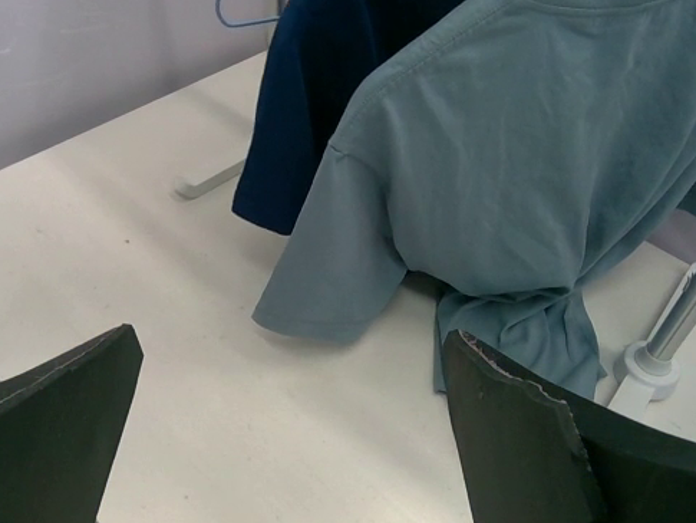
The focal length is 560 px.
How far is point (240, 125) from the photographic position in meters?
0.883

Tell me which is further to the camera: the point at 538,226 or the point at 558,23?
the point at 538,226

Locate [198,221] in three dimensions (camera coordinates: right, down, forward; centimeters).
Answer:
(-19.7, -5.2, 73.2)

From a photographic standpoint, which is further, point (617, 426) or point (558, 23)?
point (558, 23)

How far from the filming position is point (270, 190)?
0.513 meters

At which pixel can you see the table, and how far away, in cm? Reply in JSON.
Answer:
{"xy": [284, 459], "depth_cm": 52.3}

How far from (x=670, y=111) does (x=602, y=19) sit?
0.138m

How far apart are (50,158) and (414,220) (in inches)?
23.18

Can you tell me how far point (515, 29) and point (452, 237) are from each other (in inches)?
7.37

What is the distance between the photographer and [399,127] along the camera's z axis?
0.429 meters

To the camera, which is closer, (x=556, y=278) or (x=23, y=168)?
(x=556, y=278)

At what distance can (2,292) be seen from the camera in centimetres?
63.3

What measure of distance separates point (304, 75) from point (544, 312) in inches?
14.47

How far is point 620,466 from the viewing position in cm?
7.0

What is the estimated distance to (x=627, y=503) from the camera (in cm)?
6.8

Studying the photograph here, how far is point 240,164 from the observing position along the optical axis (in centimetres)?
79.4

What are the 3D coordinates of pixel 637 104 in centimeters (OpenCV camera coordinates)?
(24.7, -13.4, 49.6)

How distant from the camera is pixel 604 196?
1.834 ft
